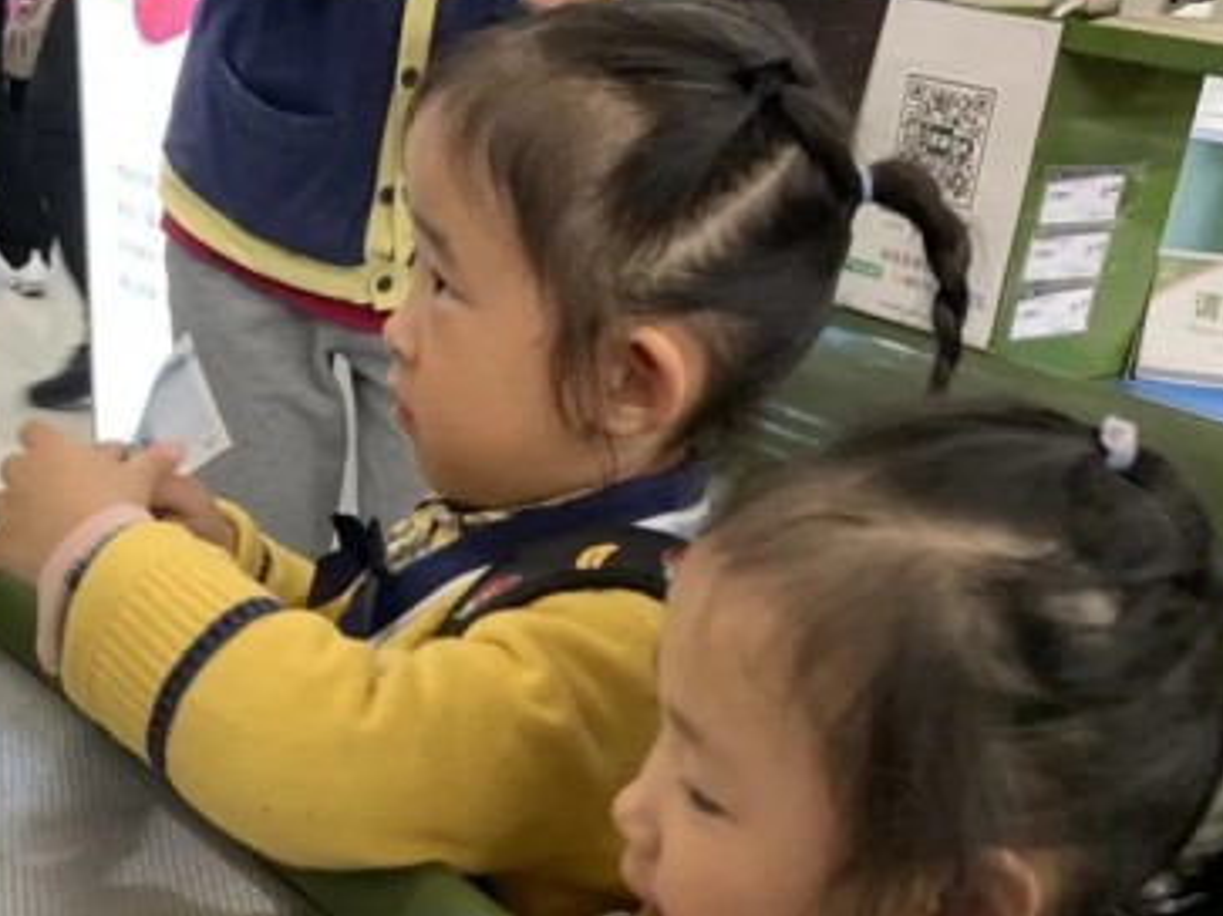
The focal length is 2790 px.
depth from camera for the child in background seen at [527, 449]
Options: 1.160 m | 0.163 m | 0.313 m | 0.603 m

1.160 m

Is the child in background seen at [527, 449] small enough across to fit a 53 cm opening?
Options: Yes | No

Yes

